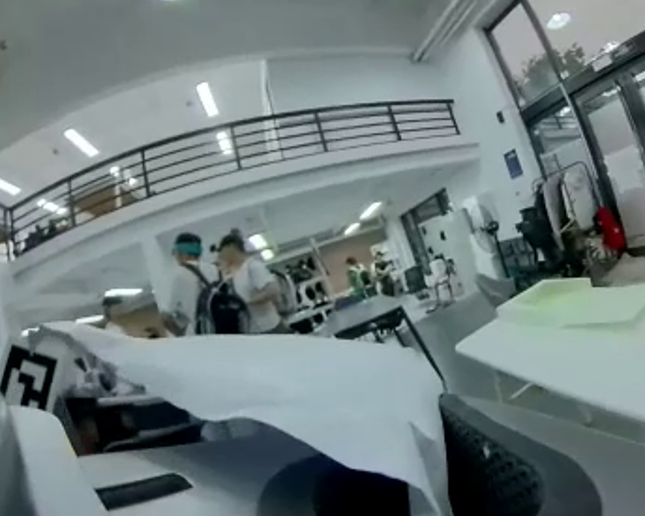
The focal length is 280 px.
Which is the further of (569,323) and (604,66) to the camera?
(604,66)

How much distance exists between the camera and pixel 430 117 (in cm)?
464.8

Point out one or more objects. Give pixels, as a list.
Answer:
- paper (278,385)

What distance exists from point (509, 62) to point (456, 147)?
1.750m

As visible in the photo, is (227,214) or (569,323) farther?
(227,214)

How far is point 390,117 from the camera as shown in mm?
4510

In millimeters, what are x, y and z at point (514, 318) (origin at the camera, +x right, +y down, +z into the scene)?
(675, 227, 845)

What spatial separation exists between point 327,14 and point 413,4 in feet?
5.597

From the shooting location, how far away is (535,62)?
294.9 centimetres

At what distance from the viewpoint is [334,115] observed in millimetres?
4448

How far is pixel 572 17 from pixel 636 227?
3.100 m

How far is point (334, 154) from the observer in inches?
159.35

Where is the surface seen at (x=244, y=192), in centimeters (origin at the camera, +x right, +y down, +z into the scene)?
(-106.3, -86.2, 397.9)

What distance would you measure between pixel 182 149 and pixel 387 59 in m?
3.866

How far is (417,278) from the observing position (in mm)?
6053

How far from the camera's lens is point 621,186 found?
7.149 ft

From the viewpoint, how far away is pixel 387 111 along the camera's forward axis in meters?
4.520

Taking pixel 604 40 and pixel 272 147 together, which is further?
pixel 272 147
